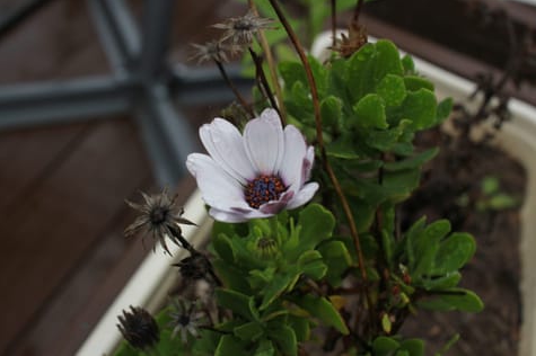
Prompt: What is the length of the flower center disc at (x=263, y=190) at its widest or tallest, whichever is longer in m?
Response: 0.015

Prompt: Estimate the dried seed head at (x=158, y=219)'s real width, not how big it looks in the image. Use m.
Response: 0.022

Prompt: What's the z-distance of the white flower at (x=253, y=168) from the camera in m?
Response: 0.389

